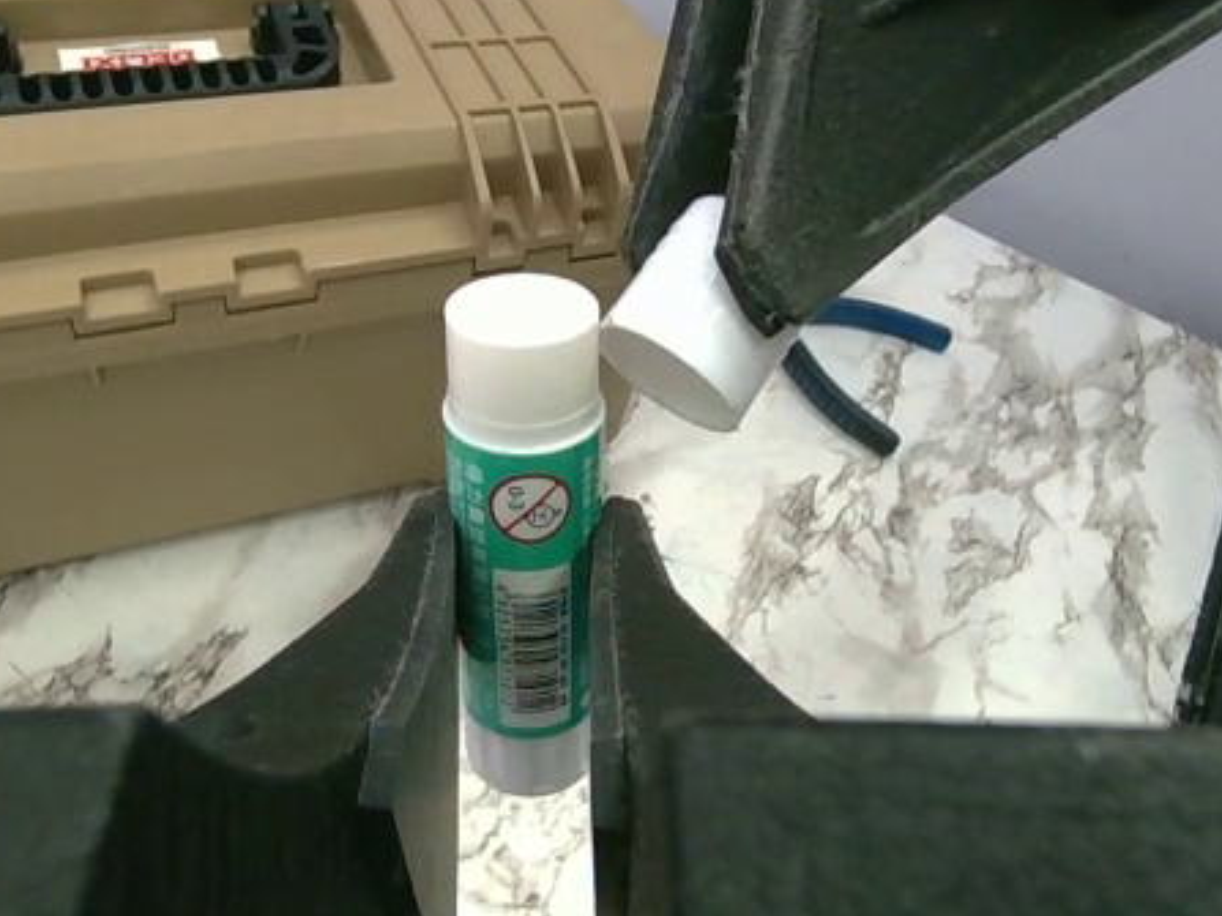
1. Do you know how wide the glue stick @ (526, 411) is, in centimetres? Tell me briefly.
From the image, the width of the glue stick @ (526, 411) is estimated at 1.6 centimetres.
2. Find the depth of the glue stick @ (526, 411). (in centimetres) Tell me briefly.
In camera coordinates, the glue stick @ (526, 411) has a depth of 11.9 centimetres.
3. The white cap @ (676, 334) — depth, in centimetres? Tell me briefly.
The white cap @ (676, 334) has a depth from the camera of 11.7 centimetres.
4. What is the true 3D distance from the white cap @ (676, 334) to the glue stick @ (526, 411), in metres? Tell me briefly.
The straight-line distance between the white cap @ (676, 334) and the glue stick @ (526, 411) is 0.019 metres.
